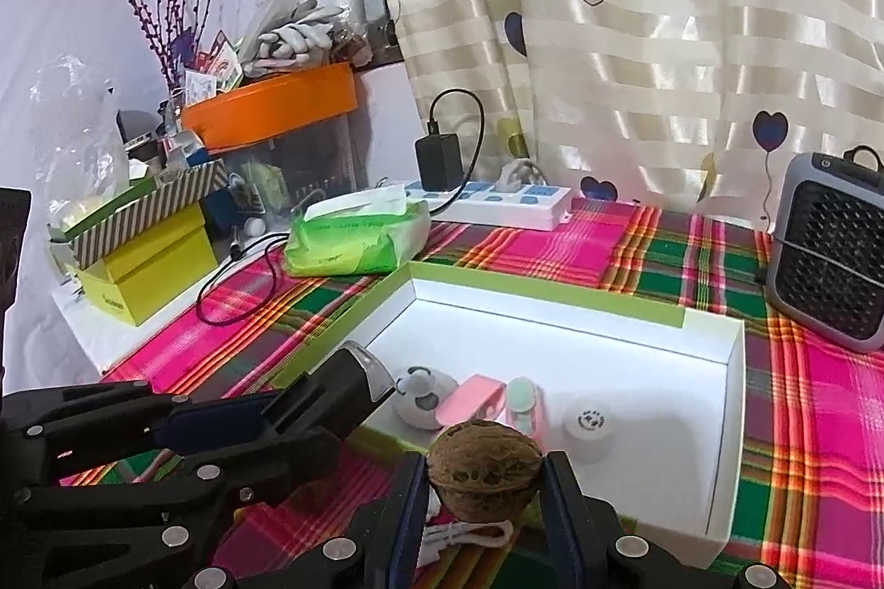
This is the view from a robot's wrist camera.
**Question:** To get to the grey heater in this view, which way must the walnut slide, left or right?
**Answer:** right

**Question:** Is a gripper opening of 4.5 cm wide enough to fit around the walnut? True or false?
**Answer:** true

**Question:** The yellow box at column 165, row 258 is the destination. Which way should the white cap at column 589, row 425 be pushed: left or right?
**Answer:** left

